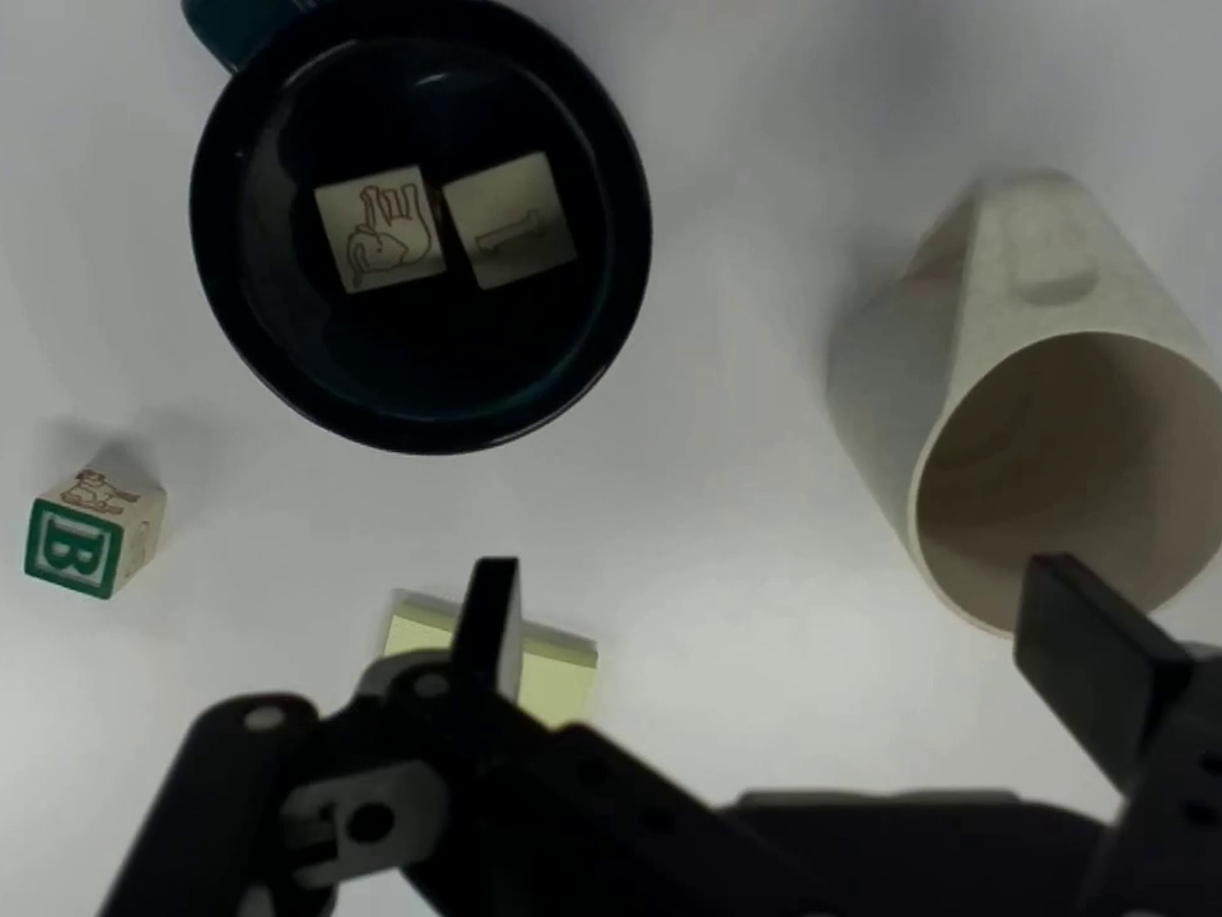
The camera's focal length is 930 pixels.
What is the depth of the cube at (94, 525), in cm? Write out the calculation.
Actual size ~ 4.3 cm
Edge pixels: (74, 590), (111, 471)
Size in the image = sqrt((111 - 74)**2 + (590 - 471)**2) = 125 px
Depth = focal length * actual size / size in the image = 930 * 4.3 / 125 = 32.0 cm
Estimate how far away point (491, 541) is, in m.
0.341
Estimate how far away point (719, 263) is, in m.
0.302
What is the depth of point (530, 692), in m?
0.349
